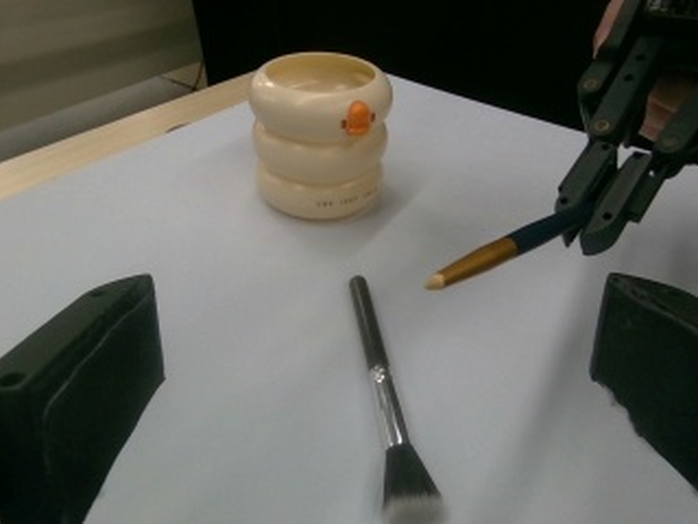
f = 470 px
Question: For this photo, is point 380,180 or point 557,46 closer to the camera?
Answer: Point 380,180

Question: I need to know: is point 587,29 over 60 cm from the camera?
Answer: Yes

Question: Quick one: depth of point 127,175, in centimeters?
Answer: About 39.1 cm

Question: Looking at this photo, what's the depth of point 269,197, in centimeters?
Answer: About 35.7 cm

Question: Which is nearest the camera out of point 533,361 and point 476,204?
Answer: Point 533,361

